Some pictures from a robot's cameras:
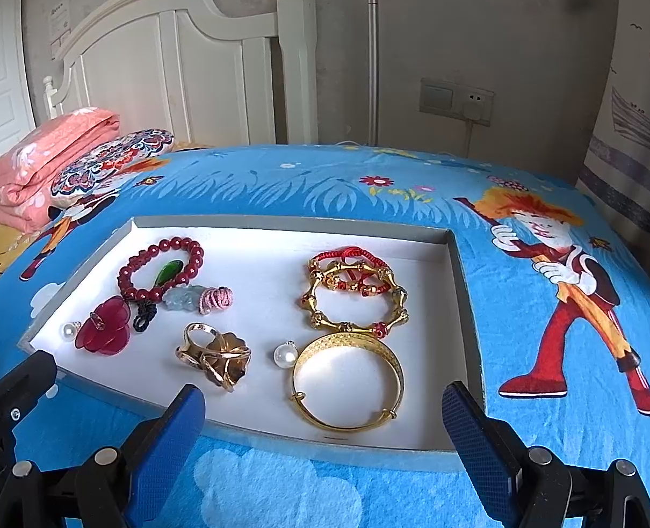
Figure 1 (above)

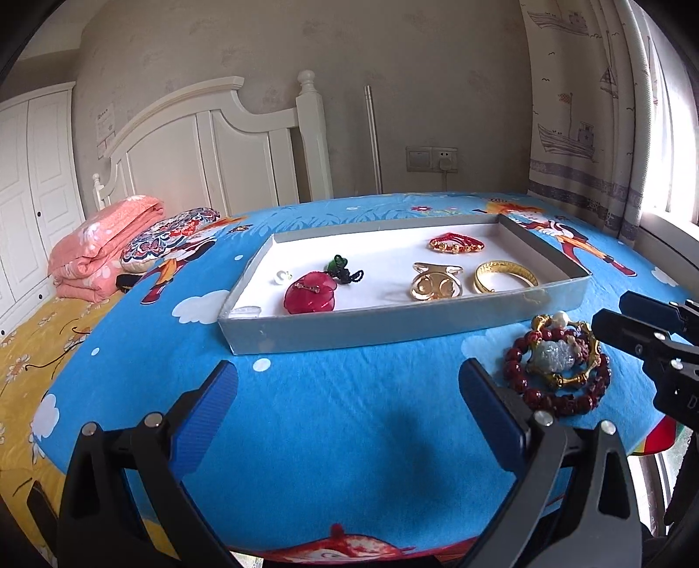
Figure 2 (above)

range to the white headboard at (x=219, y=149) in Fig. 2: 86.8 centimeters
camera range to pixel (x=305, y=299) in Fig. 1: 21.5 centimeters
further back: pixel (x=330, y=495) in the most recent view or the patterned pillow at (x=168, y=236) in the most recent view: the patterned pillow at (x=168, y=236) in the most recent view
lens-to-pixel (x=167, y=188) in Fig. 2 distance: 98.8 centimeters
